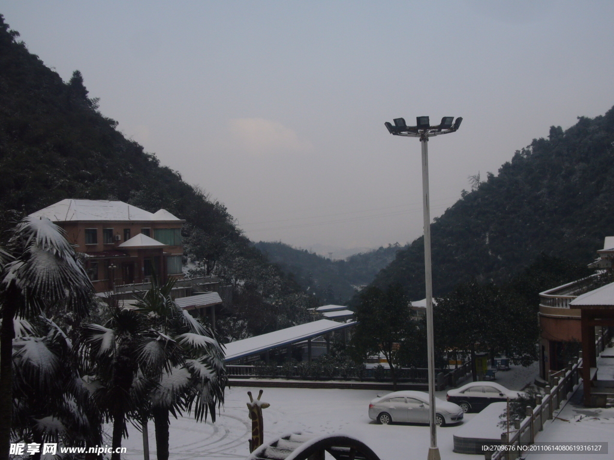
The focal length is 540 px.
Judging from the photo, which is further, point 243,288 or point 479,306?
point 243,288

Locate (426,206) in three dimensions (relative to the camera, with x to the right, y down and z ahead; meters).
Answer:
(3.15, -0.61, 14.15)

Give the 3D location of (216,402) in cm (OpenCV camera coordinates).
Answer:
(-152, 288, 898)

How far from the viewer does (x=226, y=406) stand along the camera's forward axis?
22797mm

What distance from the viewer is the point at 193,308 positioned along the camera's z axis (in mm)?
37719

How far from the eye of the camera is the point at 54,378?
7.64 meters

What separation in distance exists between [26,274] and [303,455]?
3.56 metres

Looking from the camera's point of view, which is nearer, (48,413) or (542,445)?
(48,413)

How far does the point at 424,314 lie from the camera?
1410 inches

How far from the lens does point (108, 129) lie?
75625 millimetres

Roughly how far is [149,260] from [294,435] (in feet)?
114

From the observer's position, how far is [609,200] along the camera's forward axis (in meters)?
64.4

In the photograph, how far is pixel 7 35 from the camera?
77.5m

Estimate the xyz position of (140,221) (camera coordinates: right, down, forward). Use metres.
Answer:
(-12.25, -0.64, 39.44)

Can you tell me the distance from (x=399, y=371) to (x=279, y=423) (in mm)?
8210

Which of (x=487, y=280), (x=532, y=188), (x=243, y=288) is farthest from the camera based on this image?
(x=532, y=188)

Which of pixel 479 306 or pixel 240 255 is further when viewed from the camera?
pixel 240 255

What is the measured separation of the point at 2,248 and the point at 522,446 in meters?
11.2

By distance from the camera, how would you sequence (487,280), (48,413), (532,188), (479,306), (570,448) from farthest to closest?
(532,188)
(487,280)
(479,306)
(570,448)
(48,413)

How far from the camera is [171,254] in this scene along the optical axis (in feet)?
137

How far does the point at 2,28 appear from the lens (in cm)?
7838

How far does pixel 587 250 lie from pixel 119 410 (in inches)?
2273

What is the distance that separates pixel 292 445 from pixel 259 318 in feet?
139
